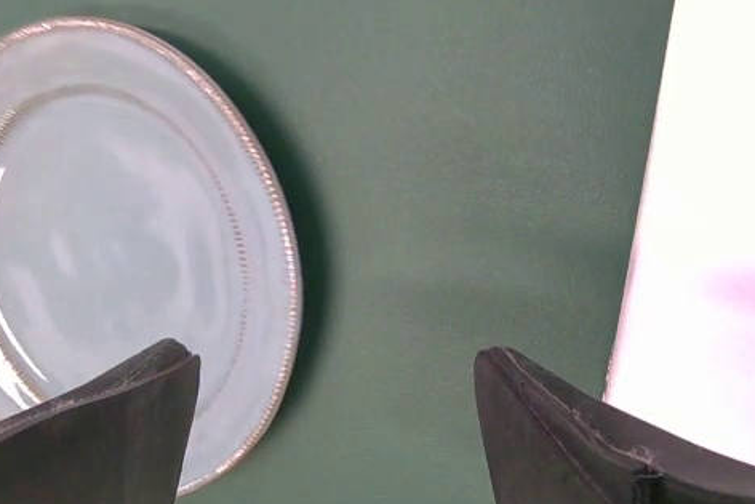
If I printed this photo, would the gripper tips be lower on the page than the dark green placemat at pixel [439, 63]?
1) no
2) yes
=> 2) yes
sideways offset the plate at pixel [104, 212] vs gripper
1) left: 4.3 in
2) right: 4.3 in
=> 1) left: 4.3 in
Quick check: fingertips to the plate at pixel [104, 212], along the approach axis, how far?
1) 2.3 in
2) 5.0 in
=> 2) 5.0 in
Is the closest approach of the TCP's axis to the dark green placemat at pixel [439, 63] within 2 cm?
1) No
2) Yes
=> 1) No
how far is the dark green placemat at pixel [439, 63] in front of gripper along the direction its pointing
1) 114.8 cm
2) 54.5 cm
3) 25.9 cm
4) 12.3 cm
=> 4) 12.3 cm
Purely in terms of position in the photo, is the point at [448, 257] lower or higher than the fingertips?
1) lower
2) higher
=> 2) higher
